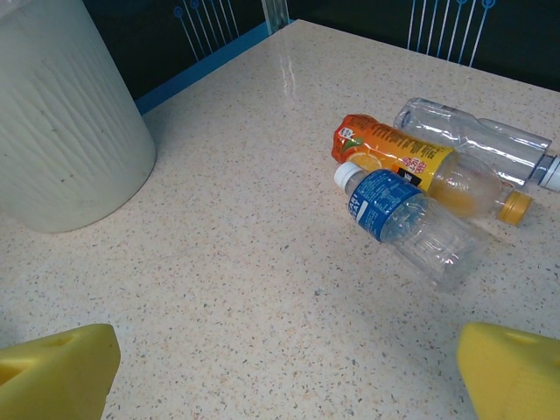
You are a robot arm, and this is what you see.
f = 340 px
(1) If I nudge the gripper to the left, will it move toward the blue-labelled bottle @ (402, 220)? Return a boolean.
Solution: false
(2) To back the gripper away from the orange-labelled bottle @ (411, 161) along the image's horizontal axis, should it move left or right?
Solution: left
